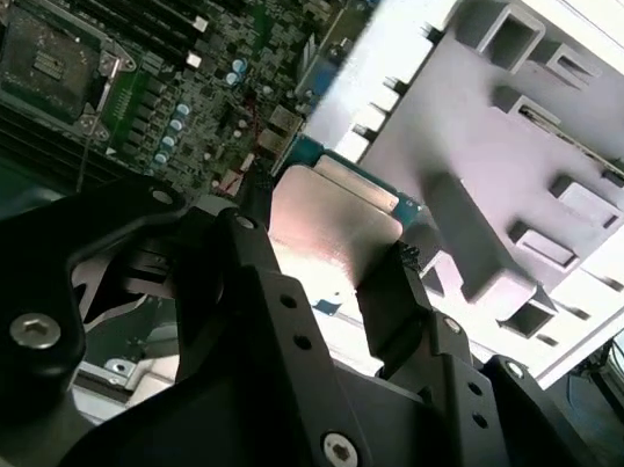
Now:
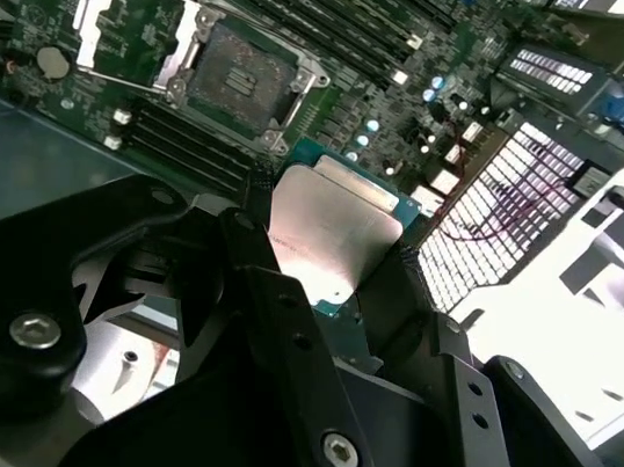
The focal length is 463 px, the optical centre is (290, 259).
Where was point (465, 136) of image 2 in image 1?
[272, 120]
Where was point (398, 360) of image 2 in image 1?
on the gripper
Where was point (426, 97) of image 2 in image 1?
[229, 81]
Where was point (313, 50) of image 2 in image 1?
[114, 33]
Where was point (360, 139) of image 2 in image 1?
[172, 124]
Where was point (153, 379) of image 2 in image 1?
hidden
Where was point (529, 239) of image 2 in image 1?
hidden
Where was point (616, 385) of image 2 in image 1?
hidden
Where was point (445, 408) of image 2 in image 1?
on the gripper
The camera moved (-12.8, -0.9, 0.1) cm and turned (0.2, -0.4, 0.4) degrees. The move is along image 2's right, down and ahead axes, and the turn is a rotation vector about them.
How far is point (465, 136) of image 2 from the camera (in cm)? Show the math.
In image 1: (272, 120)
Lens distortion: small
With the camera's turn undone = (272, 120) rotated by (-0.2, 0.4, -0.4) degrees = (274, 122)
Disparity in x = 274 - 465 = -191 px
Pixels from centre = 274 - 290 = -16 px
Depth = (focal length * move right - pixels from centre * move ahead) / disparity = (463 * (-12.8) - (-16) * 0.1) / (-191) = (-5926.4 - (-1.6)) / (-191) = -5924.8 / (-191) = 31.0 cm
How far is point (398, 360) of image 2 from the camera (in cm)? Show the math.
In image 1: it moves with the camera, so can't triangulate
Depth ≈ 12.1 cm
